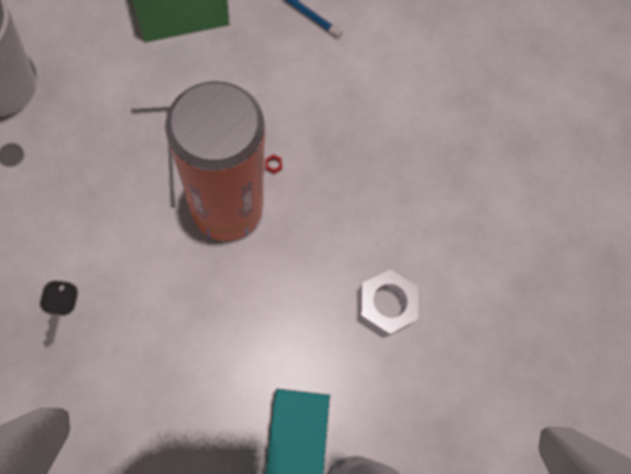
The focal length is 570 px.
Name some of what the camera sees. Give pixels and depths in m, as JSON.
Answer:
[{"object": "nut", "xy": [400, 291], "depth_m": 0.406}, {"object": "coin", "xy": [11, 154], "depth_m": 0.420}, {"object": "block", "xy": [299, 432], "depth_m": 0.350}, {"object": "hex key", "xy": [170, 158], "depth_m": 0.430}, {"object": "can", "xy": [220, 157], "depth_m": 0.292}]

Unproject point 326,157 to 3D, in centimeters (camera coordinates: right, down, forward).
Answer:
(0.8, -6.2, 44.6)

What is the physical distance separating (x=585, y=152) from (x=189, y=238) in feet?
1.055

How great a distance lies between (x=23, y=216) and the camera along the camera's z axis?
40.9 centimetres

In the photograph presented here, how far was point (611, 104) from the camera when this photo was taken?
0.485m

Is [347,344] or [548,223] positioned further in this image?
[548,223]

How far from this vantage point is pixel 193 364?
0.389 m

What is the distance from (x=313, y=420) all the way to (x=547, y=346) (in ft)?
0.600

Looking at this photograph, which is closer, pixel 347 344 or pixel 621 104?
pixel 347 344

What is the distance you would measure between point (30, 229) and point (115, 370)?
0.400 feet

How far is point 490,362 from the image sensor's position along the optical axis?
0.410 m

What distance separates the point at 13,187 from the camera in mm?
414

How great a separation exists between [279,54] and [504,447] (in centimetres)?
34.2

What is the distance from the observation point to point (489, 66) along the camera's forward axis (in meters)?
0.486

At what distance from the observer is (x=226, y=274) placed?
410 mm

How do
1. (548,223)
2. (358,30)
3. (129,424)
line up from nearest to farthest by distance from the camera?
(129,424) < (548,223) < (358,30)

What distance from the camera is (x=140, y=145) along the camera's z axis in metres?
0.434

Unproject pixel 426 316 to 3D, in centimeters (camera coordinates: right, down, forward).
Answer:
(8.0, 5.7, 41.5)
